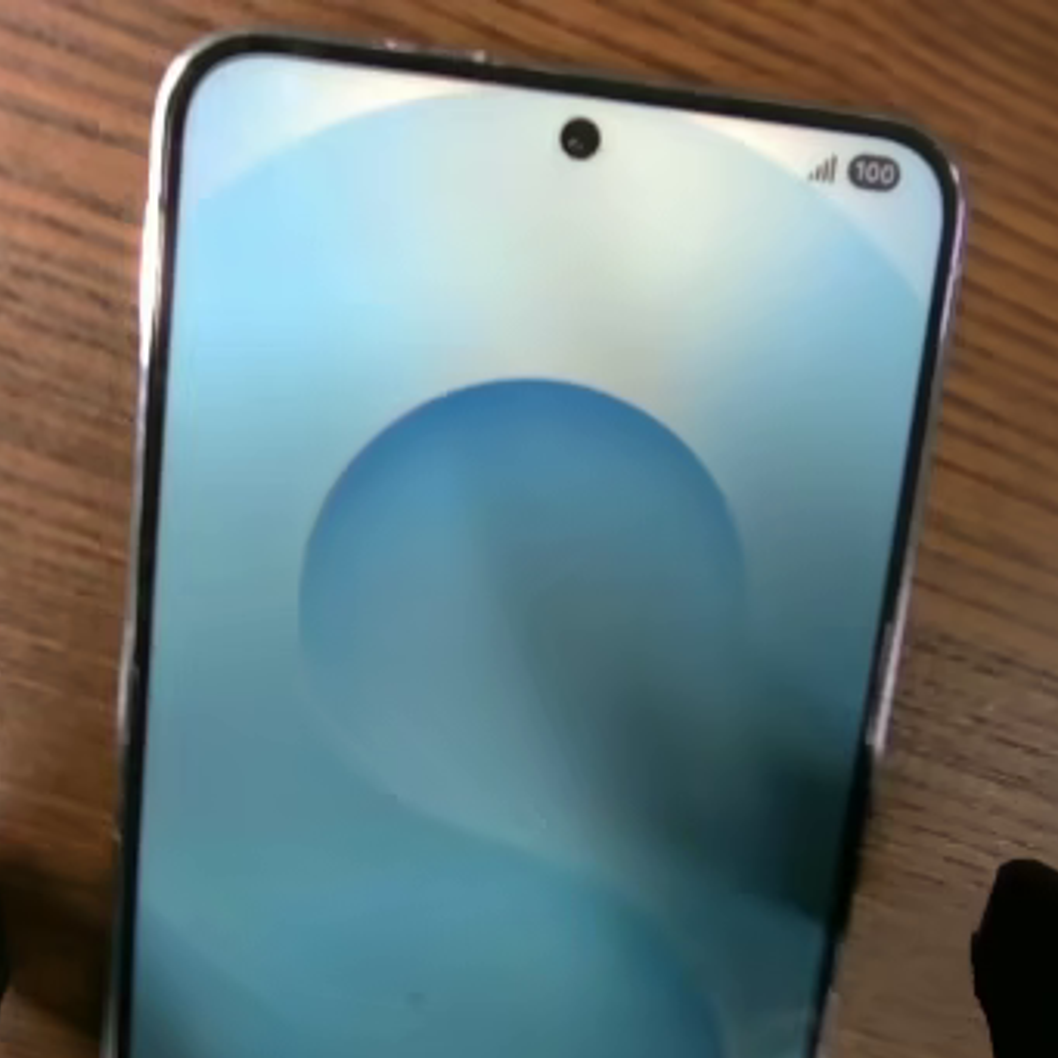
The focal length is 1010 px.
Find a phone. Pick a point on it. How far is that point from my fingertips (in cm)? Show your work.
Where the fingertips would meet: pixel (488, 917), depth ≈ 9.5 cm
Phone: pixel (547, 299), depth ≈ 9.5 cm
Ahead = object depth − fingertip depth = 9.5 − 9.5 = 0.0 cm
Right of the fingertips ≈ 0.6 cm
Down from the fingertips ≈ -5.8 cm
Straight-line distance = √(ahead² + right² + down²) = √(0.0² + 0.6² + (-5.8)²) = 5.8 cm
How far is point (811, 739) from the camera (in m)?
0.105
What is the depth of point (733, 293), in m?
0.097
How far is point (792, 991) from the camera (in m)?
0.109
